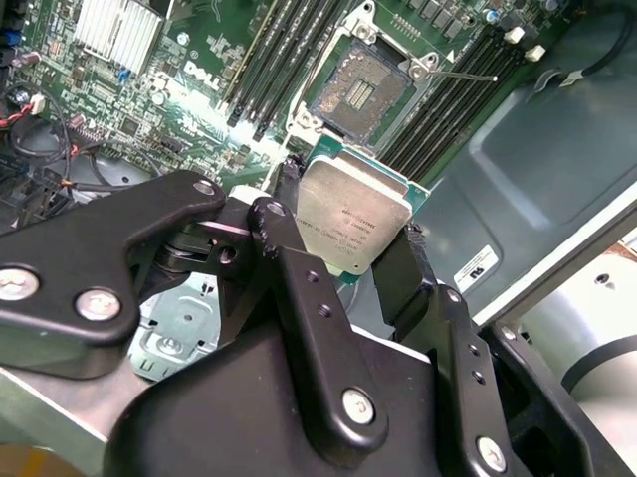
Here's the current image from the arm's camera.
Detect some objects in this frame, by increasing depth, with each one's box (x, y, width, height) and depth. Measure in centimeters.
silver heatsink: [75, 0, 88, 75]; 25.3 cm
black RAM slot: [253, 0, 90, 141]; 25.7 cm
black RAM slot: [400, 48, 107, 123]; 27.1 cm
CPU socket: [310, 39, 102, 105]; 27.8 cm
green motherboard: [12, 0, 551, 189]; 28.1 cm
black RAM slot: [381, 29, 111, 138]; 30.7 cm
black RAM slot: [405, 62, 117, 116]; 31.2 cm

